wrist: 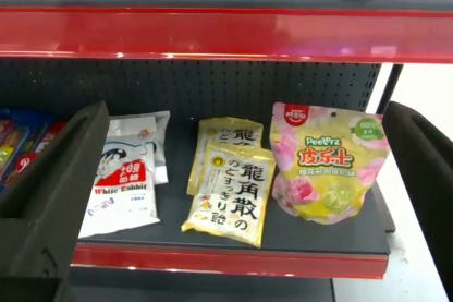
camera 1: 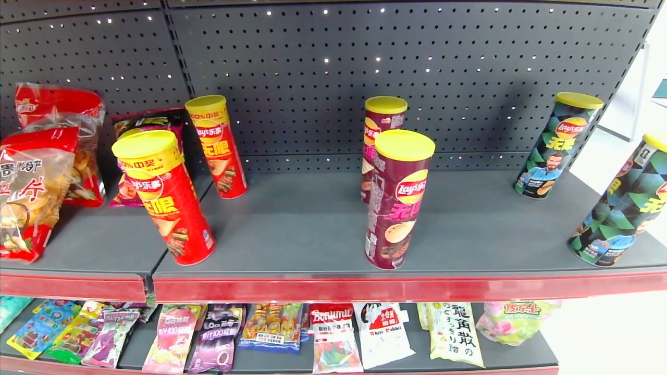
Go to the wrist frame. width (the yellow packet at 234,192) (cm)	12.2
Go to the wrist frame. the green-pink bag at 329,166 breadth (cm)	15.3
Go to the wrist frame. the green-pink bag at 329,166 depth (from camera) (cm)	54.5
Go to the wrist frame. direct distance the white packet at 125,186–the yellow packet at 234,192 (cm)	19.0
